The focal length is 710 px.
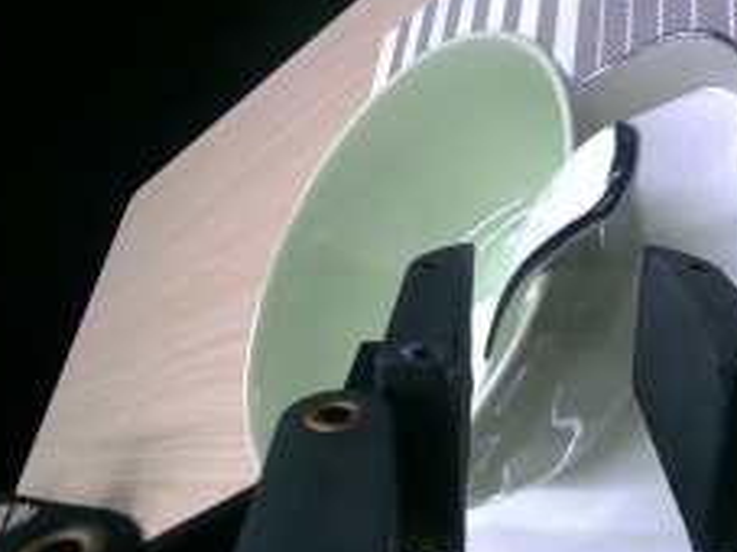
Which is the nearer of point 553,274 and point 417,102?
point 553,274

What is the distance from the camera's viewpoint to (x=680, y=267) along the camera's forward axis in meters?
0.086

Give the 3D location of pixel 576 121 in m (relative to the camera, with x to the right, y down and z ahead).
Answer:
(0.040, -0.030, 0.132)

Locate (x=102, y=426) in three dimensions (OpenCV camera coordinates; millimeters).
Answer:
(-196, 113, 574)

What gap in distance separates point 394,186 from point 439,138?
23 millimetres

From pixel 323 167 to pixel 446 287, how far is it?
137mm

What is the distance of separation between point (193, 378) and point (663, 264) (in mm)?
394

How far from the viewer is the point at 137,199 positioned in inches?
31.96

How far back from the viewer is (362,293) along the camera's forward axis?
0.224 m

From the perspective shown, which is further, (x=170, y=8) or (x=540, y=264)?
(x=170, y=8)

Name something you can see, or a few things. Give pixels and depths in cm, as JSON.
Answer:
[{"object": "bowl", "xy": [417, 202], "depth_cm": 21.9}]

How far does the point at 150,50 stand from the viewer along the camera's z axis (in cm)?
150.0

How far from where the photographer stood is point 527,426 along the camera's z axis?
0.460 ft

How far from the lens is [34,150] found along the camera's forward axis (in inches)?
53.41

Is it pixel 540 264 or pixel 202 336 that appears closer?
pixel 540 264

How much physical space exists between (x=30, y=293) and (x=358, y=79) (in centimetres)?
108.3

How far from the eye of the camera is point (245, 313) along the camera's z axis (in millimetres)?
423

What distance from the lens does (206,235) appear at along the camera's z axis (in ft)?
1.789
